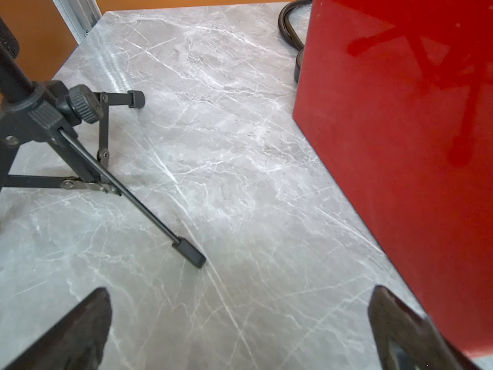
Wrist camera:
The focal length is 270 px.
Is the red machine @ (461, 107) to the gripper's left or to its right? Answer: Right, that's it.
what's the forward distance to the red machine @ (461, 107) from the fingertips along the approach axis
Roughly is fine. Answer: 0.03 m along the approach axis.
